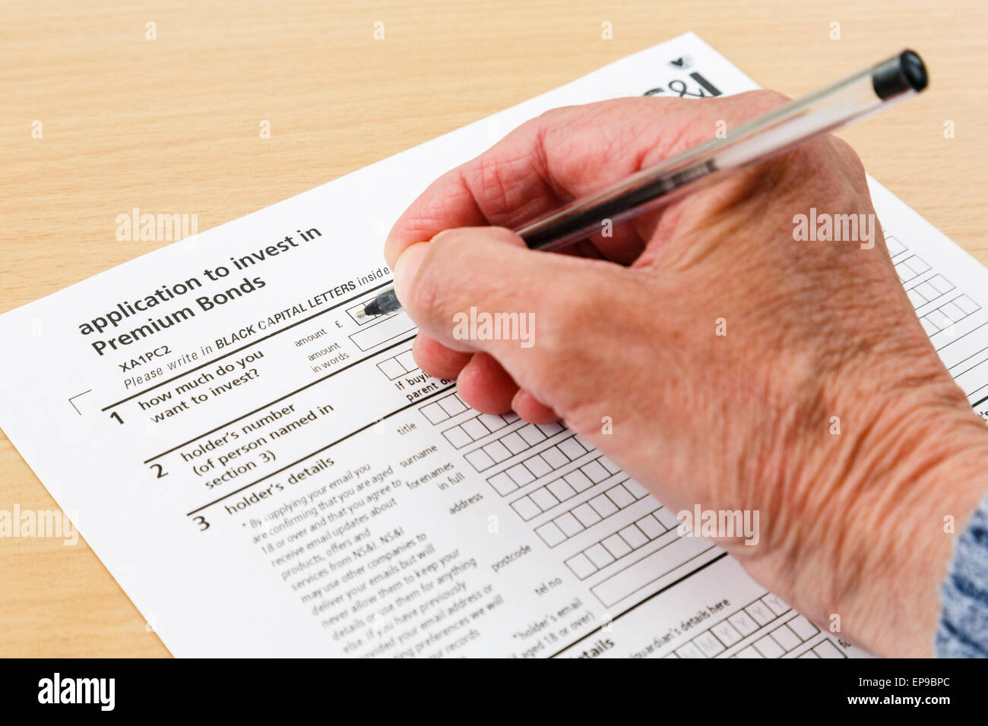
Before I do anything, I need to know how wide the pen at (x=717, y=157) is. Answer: In reality, the pen at (x=717, y=157) is 0.8 centimetres wide.
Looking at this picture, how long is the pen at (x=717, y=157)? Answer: The true length of the pen at (x=717, y=157), not its pixel size, is 13.2 centimetres.
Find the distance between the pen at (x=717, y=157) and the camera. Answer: The z-distance from the camera to the pen at (x=717, y=157) is 32.6 centimetres.
